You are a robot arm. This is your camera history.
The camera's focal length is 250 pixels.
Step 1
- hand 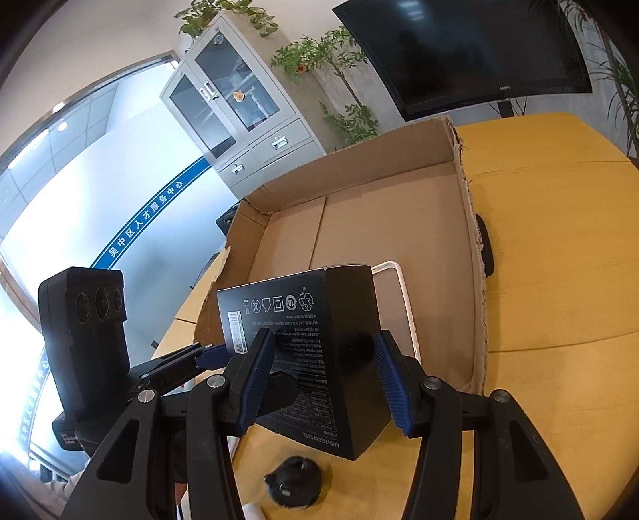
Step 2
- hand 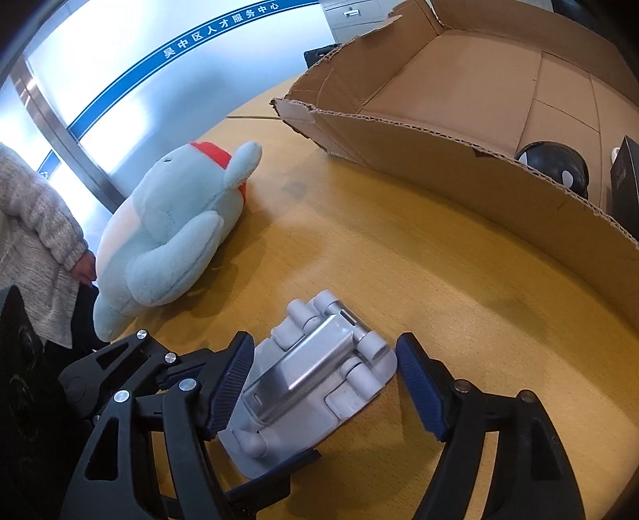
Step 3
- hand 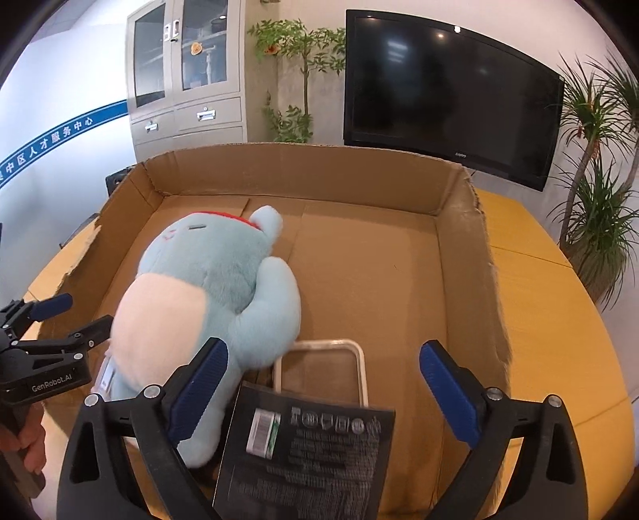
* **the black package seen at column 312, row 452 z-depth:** 4.8 inches
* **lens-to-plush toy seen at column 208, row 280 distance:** 6.4 inches
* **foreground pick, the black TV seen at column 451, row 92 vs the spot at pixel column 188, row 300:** the spot at pixel column 188, row 300
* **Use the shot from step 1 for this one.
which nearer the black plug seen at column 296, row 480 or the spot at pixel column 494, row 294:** the black plug seen at column 296, row 480
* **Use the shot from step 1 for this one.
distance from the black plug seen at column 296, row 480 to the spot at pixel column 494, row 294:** 12.5 inches
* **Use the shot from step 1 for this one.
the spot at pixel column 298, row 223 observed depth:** 19.3 inches
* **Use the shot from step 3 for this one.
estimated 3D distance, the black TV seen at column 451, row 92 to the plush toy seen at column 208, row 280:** 46.7 inches
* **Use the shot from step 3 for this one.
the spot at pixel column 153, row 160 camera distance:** 11.4 inches
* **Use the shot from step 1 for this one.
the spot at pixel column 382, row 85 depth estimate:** 41.2 inches
